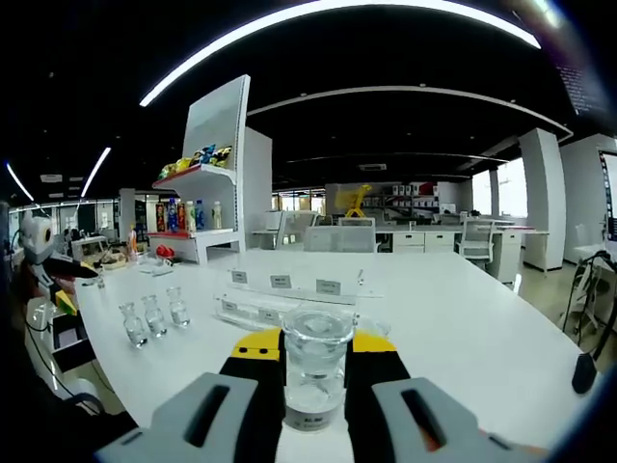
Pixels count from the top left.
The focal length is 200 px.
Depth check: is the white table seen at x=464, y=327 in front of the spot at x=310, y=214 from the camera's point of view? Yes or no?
yes

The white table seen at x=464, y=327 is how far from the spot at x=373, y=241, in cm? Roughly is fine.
91

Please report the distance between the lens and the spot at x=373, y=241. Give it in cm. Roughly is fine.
122

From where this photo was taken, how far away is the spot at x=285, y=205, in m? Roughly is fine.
5.80

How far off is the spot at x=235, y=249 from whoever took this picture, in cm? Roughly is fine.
133

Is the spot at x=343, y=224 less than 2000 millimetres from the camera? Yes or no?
no

